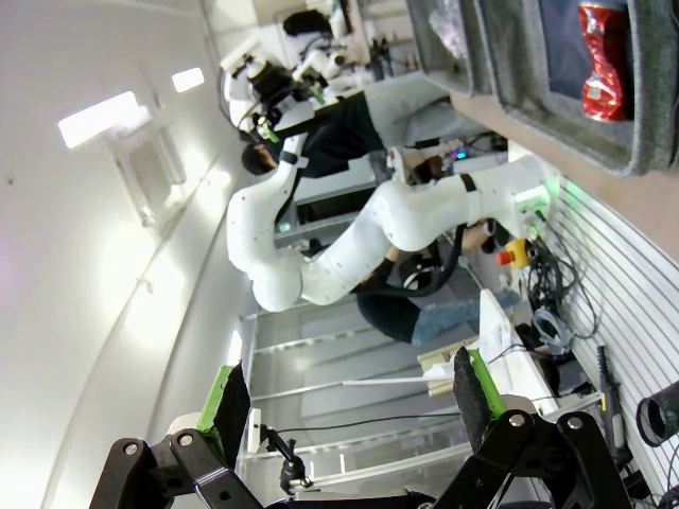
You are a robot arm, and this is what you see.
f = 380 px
> please estimate depth for the red can at column 605, row 58
roughly 0.26 m
> Which one is closer up, the point at column 544, row 246 or the point at column 83, row 407?
the point at column 544, row 246
> Compute the norm of the vector from the point at column 41, row 146 to the red can at column 605, row 58.
roughly 2.44 m
> The point at column 41, row 146: more than 0.8 m from the lens or not?
yes
